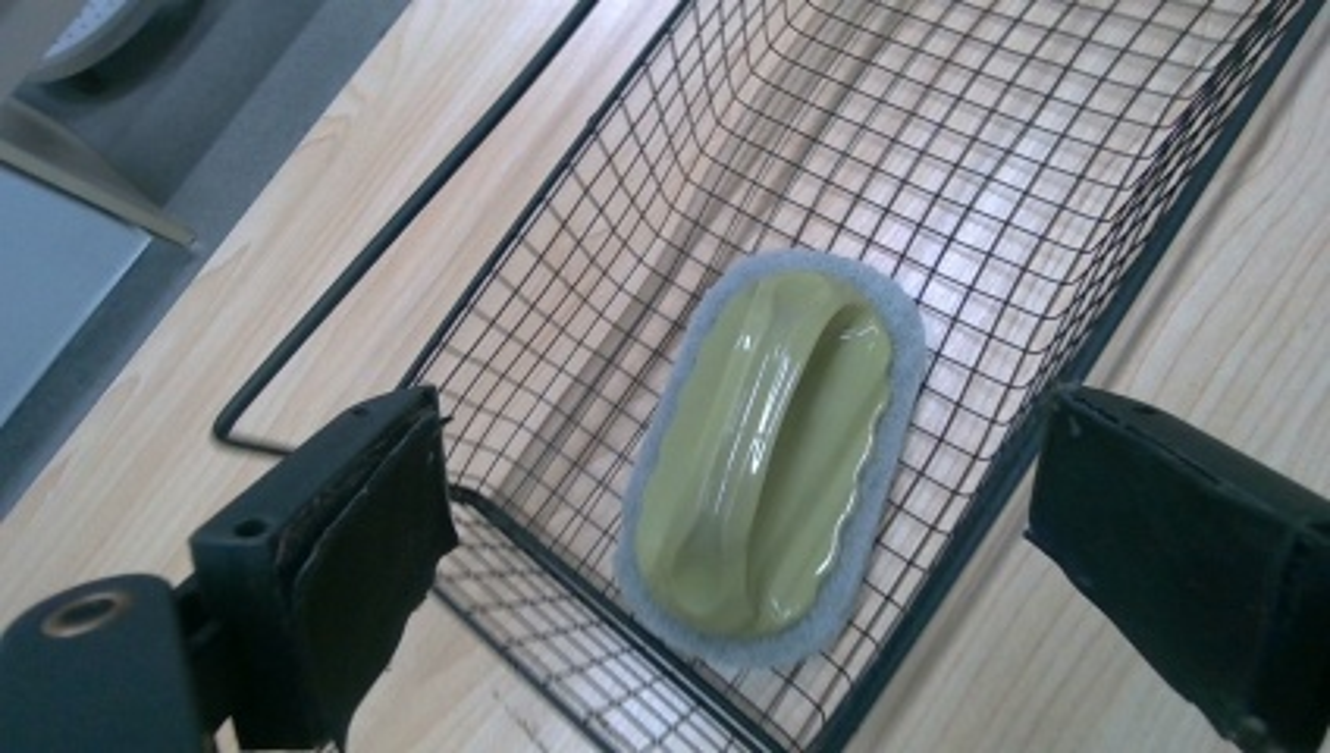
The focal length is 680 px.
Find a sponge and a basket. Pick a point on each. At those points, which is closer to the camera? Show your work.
Sponge: at (754, 500), depth ≈ 18.7 cm
Basket: at (977, 145), depth ≈ 24.6 cm
Compare the depths: 18.7 < 24.6
Answer: sponge
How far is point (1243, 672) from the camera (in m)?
0.07
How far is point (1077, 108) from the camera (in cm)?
23.9
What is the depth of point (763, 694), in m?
0.21
